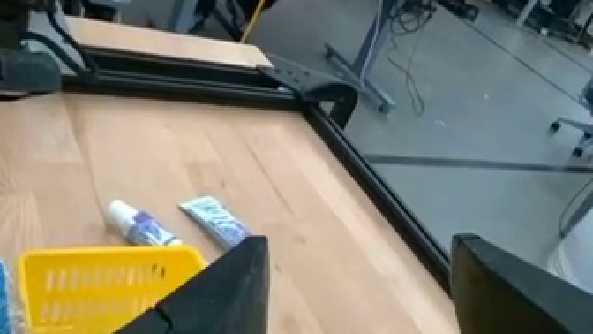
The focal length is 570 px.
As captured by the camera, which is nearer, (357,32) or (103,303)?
(103,303)

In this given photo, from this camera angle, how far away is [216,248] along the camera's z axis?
482mm

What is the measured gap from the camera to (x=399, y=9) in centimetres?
309.6

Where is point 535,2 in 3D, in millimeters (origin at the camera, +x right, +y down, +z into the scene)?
(2194, -1506, 5161)

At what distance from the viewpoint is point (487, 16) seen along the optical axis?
5522 millimetres

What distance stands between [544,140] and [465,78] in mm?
781

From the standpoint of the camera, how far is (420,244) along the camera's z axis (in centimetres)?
58.3

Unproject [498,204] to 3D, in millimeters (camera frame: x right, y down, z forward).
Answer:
(958, 175, 2691)

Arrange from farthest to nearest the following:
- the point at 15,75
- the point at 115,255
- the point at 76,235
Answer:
the point at 76,235, the point at 115,255, the point at 15,75

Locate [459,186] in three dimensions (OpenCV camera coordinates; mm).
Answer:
(773, 91, 2692)

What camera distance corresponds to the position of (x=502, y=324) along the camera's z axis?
0.084 metres

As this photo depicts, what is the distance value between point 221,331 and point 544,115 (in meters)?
4.518

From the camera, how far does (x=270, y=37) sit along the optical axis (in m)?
3.317

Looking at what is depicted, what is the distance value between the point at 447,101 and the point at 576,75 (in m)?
2.121

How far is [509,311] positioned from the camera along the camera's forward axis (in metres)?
0.081

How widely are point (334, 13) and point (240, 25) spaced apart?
1518 millimetres

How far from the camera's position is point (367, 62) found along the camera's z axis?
3148mm

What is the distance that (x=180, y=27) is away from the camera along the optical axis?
2664 mm

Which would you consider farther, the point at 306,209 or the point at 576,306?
the point at 306,209

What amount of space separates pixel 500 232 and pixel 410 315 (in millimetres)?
2115

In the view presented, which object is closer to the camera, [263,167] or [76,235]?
[76,235]

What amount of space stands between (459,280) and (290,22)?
145.06 inches

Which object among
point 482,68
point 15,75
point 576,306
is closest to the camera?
point 576,306
